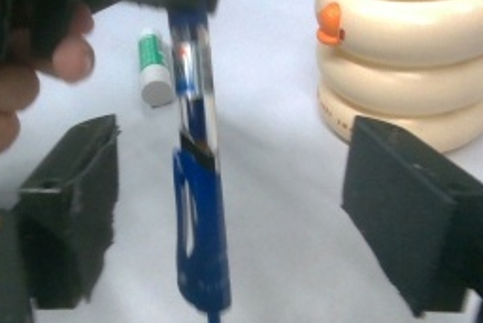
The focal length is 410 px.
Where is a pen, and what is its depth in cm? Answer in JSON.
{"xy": [202, 255], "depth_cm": 11.9}
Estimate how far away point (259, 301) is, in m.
0.202
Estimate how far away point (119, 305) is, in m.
0.216
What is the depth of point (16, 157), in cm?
33.0
